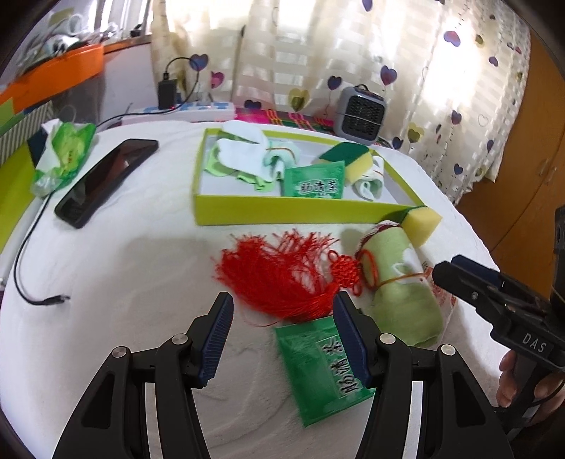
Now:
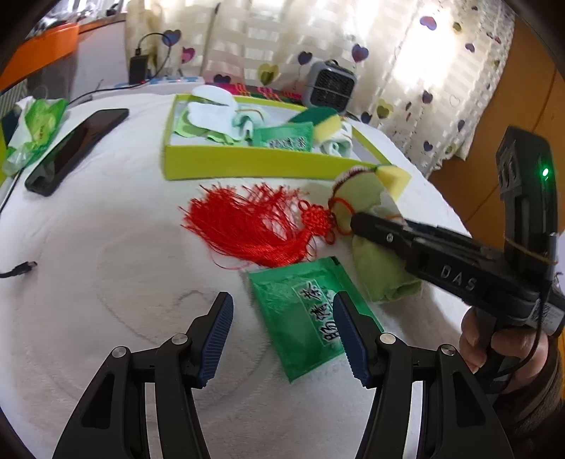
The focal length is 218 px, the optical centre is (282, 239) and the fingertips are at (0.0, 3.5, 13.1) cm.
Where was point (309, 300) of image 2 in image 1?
[331, 355]
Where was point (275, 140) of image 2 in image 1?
[307, 183]
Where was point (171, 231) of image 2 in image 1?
[201, 281]
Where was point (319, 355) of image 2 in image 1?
[334, 405]
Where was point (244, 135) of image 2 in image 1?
[276, 176]
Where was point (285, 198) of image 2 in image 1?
[315, 246]
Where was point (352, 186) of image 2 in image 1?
[379, 241]
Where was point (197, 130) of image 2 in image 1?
[227, 169]
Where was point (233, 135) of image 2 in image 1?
[264, 176]
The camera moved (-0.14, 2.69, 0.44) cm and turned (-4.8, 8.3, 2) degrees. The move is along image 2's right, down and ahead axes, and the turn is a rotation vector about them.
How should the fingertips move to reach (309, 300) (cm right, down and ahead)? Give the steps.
Same point in image 1: (331, 355)
Lens distortion: too large to triangulate
Estimated depth ≈ 13.3 cm
Right of the camera = (x - centre x) × depth / focal length = (309 - 282) × 13.3 / 218 = 1.6 cm
Down from the camera = (y - centre y) × depth / focal length = (300 - 239) × 13.3 / 218 = 3.7 cm
Offset = (right, down, depth) - fingertips = (1.6, 3.7, 13.3) - (0.0, 3.5, 13.1) = (1.6, 0.2, 0.2) cm
Between the fingers? yes
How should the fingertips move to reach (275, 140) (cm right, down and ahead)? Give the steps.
Same point in image 1: (307, 183)
Lens distortion: too large to triangulate
Estimated depth ≈ 21.7 cm
Right of the camera ≈ -0.7 cm
Down from the camera ≈ -10.7 cm
Offset = (right, down, depth) - fingertips = (-0.7, -10.7, 21.7) - (0.0, 3.5, 13.1) = (-0.7, -14.2, 8.6) cm
Between the fingers? no
